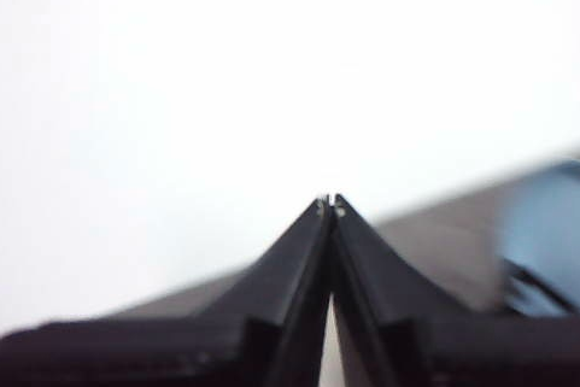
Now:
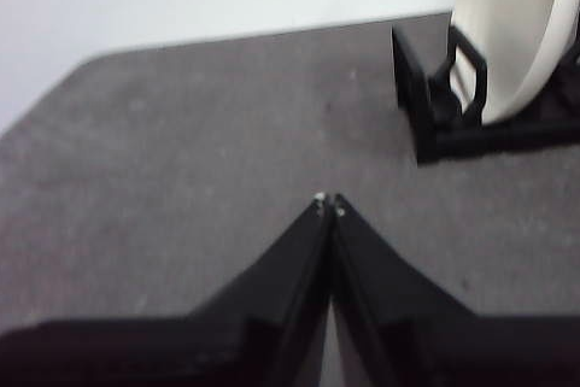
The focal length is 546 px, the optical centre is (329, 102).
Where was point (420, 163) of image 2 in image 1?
out of view
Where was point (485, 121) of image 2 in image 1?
out of view
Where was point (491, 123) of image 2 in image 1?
out of view
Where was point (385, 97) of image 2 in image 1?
out of view
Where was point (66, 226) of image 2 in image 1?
out of view
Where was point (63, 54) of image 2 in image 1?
out of view
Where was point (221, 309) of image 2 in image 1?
on the gripper
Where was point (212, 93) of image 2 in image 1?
out of view
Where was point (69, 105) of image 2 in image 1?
out of view
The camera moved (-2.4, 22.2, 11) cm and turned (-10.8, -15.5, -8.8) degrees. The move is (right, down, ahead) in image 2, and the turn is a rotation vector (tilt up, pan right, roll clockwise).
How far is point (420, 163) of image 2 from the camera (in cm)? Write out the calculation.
In image 1: out of view, so can't triangulate
Depth ≈ 41.7 cm
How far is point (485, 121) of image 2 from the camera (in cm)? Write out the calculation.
In image 1: out of view, so can't triangulate
Depth ≈ 41.3 cm
